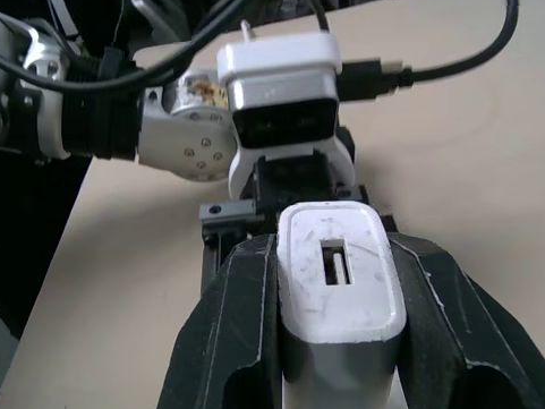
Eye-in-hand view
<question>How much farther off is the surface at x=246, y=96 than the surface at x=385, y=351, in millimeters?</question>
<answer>around 99 millimetres</answer>
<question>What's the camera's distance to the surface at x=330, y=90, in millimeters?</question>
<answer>around 173 millimetres</answer>
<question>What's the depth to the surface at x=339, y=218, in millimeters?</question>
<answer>around 93 millimetres</answer>
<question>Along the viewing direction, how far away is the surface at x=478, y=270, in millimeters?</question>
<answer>around 221 millimetres</answer>
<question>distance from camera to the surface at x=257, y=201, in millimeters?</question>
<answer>around 199 millimetres</answer>
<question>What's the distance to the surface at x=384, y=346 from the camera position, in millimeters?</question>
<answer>around 72 millimetres</answer>
